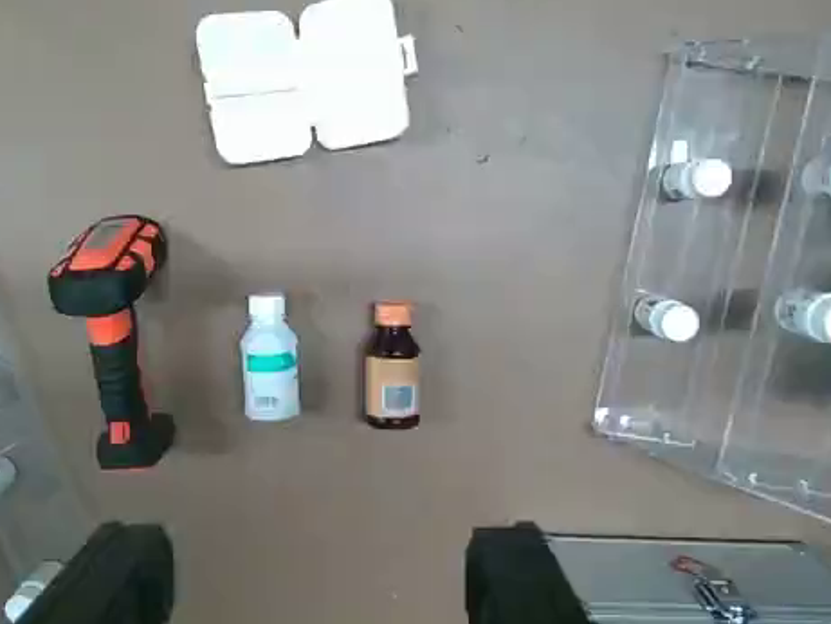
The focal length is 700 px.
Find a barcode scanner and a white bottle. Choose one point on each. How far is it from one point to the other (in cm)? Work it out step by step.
Barcode scanner: at (114, 343), depth ≈ 51.5 cm
White bottle: at (269, 361), depth ≈ 54.8 cm
Offset across the image ≈ 11.1 cm
Depth offset = 54.8 − 51.5 = 3.3 cm
Distance = √(offset across the image² + depth offset²) = √(11.1² + 3.3²) = 11.6 cm
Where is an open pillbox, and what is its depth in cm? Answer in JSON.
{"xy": [305, 78], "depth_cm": 53.6}
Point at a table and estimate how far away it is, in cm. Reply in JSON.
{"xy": [323, 495], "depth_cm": 61.0}
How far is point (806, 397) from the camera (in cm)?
57.3
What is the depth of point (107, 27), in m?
0.55
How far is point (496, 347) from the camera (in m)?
0.58
